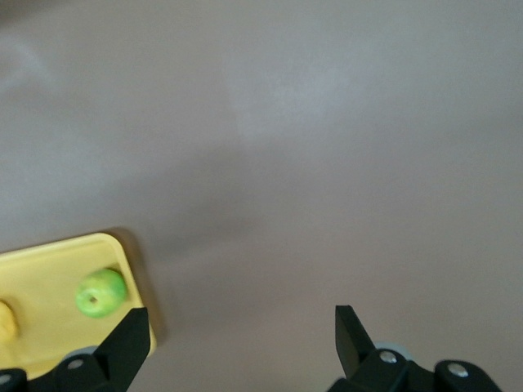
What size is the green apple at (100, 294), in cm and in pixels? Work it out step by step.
Physical size ≈ 7.7 cm
Endpoints: (90, 274), (110, 313)
Size in the image = √((110 - 90)² + (313 - 274)²) = 44 px
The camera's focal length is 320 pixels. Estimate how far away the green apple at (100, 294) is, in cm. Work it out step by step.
Depth = focal length · physical size / size in the image = 320 · 7.7 / 44 = 56.0 cm
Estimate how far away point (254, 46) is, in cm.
51.9
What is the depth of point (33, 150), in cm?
55.8
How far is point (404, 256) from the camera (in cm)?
60.4
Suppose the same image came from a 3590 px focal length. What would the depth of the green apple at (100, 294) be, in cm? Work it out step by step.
Depth = focal length · physical size / size in the image = 3590 · 7.7 / 44 = 628.2 cm
